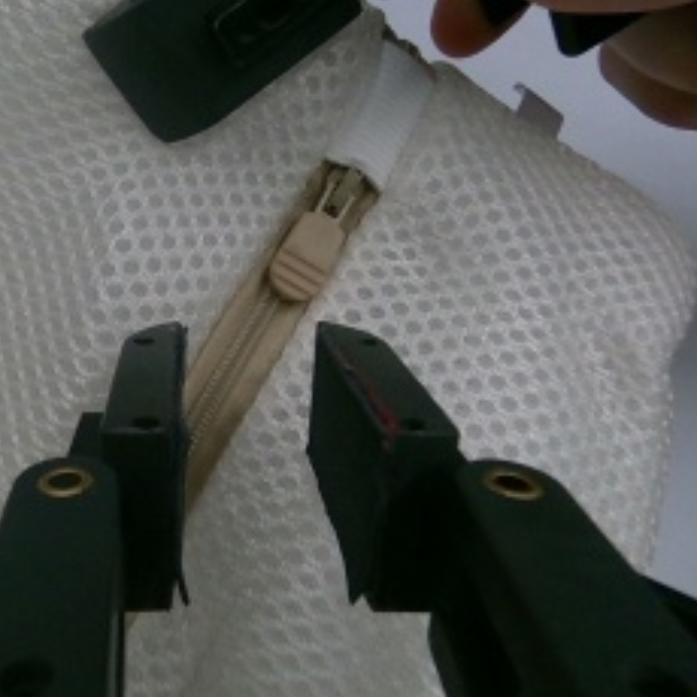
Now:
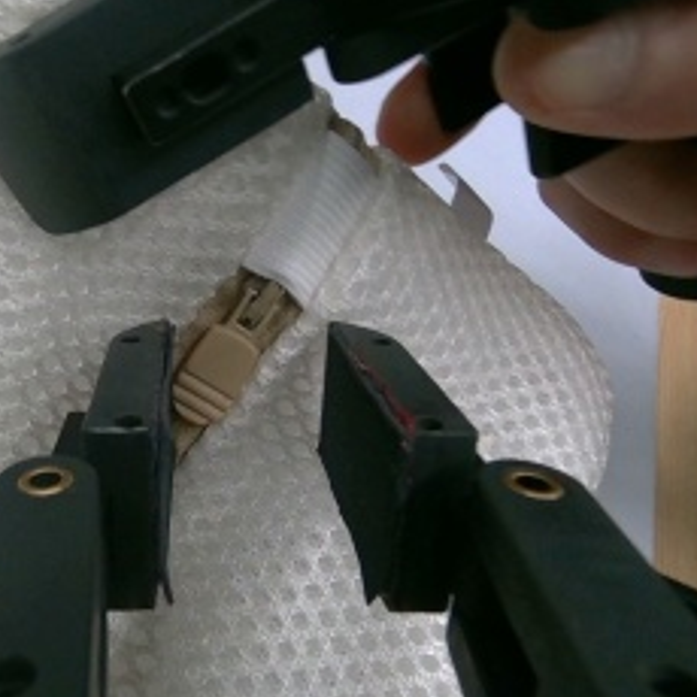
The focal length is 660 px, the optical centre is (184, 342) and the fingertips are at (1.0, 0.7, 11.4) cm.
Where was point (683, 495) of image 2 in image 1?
out of view
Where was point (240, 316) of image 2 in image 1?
[325, 205]
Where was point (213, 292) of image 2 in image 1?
[303, 183]
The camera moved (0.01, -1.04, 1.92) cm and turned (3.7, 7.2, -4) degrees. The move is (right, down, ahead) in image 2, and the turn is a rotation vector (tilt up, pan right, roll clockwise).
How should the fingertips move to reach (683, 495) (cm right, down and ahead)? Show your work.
Same point in image 1: out of view, so can't triangulate
Depth by eye ≈ 20.3 cm
Right of the camera ≈ 15.5 cm
Down from the camera ≈ 4.8 cm
From the fingertips = (right, down, depth) − fingertips = (15.5, 4.8, 20.3) − (1.0, 0.7, 11.4) = (14.5, 4.1, 8.9) cm
Would closing now pinch that exact spot? no
